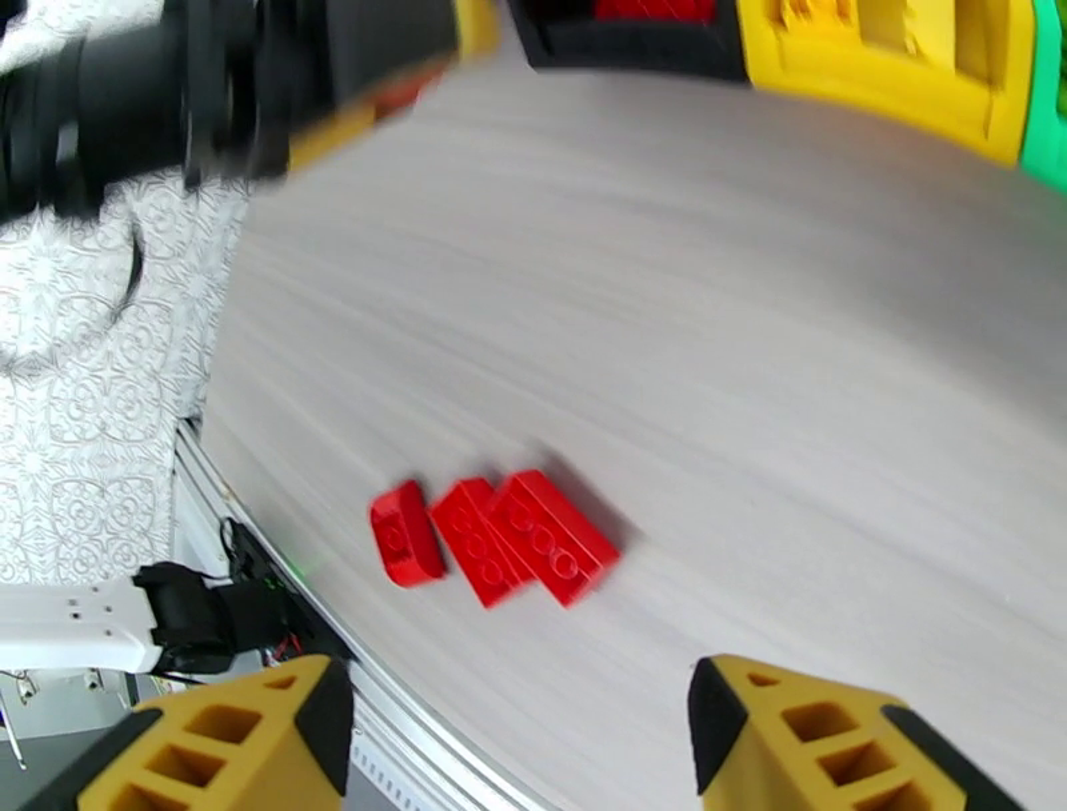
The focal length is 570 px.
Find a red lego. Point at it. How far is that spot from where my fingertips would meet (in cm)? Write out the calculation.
Where the fingertips would meet: pixel (543, 689), depth ≈ 9.0 cm
Red lego: pixel (408, 550), depth ≈ 32.0 cm
Forward = object depth - fingertip depth = 32.0 - 9.0 = 23.0 cm
Right of the fingertips ≈ -7.4 cm
Down from the fingertips ≈ 3.4 cm
Total distance = √(forward² + right² + down²) = √(23.0² + (-7.4)² + 3.4²) = 24.4 cm
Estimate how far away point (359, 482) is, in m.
0.374
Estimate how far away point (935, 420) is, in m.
0.177
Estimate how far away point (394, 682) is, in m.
0.361
